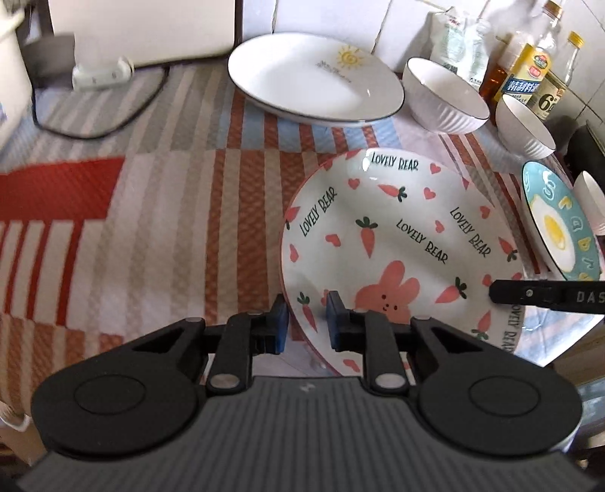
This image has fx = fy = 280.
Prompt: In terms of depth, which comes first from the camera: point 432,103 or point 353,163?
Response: Point 353,163

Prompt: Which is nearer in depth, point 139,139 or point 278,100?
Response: Point 139,139

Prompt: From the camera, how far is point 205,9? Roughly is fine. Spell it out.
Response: Twenty-four centimetres

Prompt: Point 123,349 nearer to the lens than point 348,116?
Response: Yes

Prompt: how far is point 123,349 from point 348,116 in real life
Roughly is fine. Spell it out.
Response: Twenty-nine centimetres

